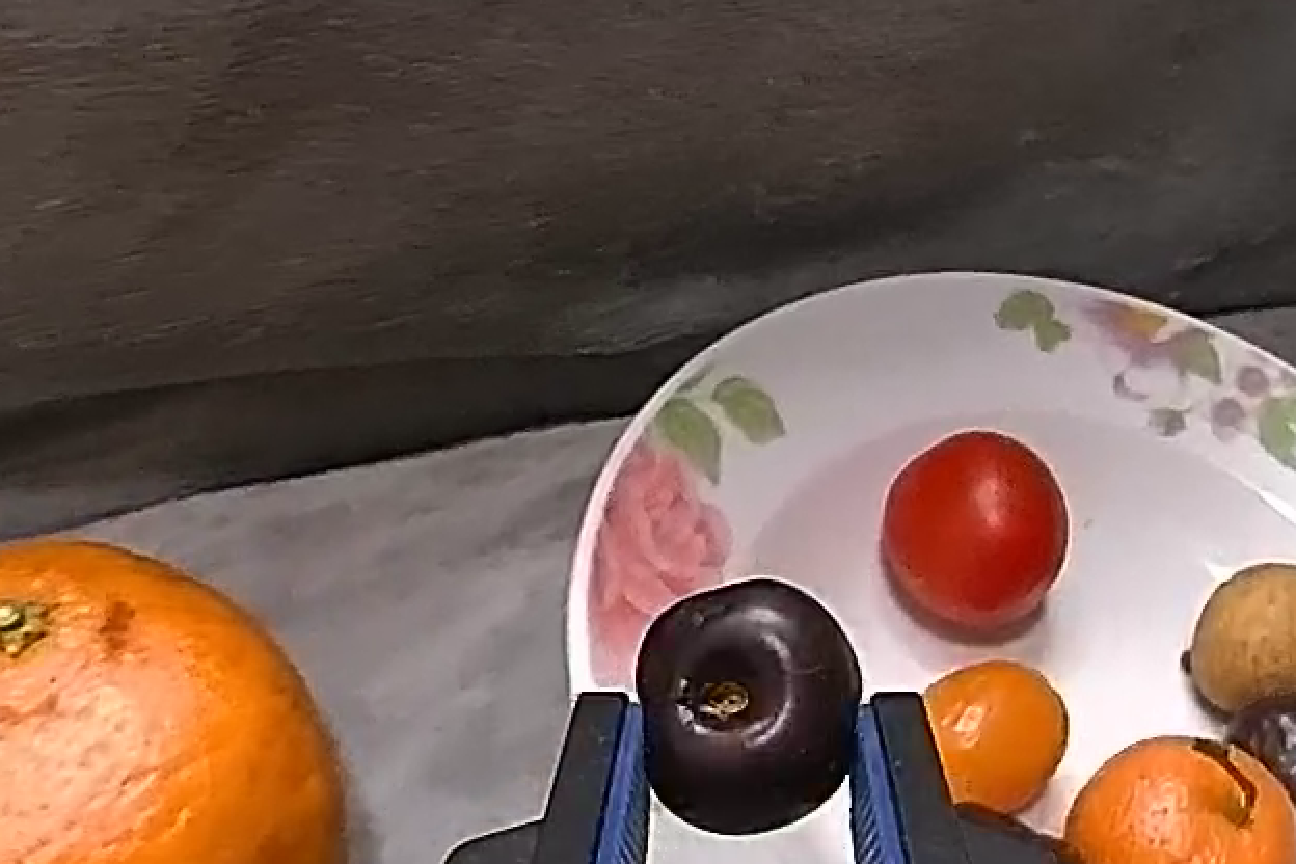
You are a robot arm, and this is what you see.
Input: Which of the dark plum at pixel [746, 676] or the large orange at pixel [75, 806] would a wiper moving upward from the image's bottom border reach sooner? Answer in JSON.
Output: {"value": "the large orange"}
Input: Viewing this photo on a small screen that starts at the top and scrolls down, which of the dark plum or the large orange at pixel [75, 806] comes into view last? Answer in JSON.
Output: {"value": "the large orange"}
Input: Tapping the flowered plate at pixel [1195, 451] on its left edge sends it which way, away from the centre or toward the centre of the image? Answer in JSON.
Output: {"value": "away from the centre"}
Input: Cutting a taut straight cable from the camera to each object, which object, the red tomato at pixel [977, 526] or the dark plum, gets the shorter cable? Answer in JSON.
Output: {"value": "the dark plum"}
